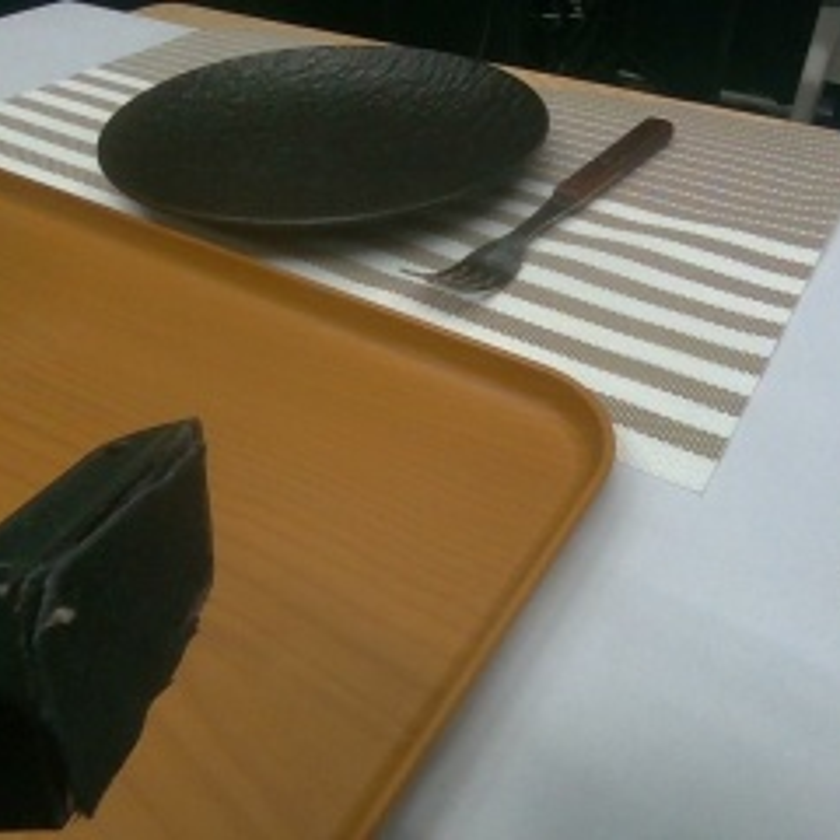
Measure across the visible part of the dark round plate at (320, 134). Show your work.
Real span ≈ 20.4 cm
Opposite edges: (99, 150), (546, 120)
Apparent span = sqrt((546 - 99)^2 + (150 - 120)^2) = 448 px
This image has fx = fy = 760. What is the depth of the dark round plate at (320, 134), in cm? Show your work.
Depth = focal length * real span / apparent span = 760 * 20.4 / 448 = 34.6 cm
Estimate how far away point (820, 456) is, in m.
0.227
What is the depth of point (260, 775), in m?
0.159
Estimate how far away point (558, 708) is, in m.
0.171
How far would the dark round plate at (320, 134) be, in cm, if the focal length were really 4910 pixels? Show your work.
Depth = focal length * real span / apparent span = 4910 * 20.4 / 448 = 223.6 cm
